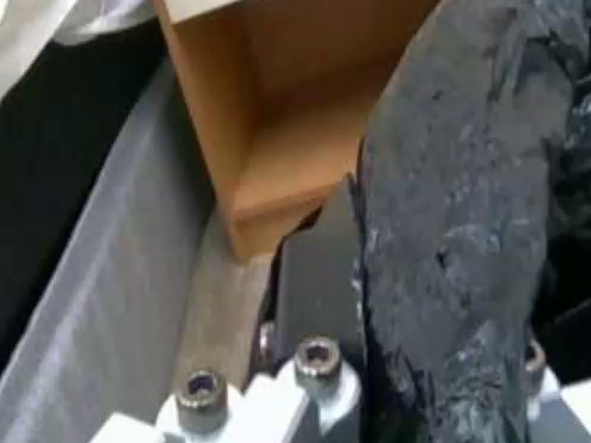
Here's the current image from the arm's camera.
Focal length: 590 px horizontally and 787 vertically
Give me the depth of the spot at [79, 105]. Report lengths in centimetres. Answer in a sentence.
The range from the camera to the spot at [79, 105] is 70.6 centimetres.

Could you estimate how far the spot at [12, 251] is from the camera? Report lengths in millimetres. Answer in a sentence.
The estimated depth of the spot at [12, 251] from the camera is 553 millimetres.

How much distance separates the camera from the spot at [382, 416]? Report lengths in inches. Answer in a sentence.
Along the camera's viewing axis, the spot at [382, 416] is 3.9 inches out.

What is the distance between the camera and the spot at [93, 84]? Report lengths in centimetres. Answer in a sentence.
The spot at [93, 84] has a depth from the camera of 74.8 centimetres.

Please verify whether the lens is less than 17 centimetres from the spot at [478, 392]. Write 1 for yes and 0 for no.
1

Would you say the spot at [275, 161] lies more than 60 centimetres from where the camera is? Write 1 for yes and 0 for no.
1

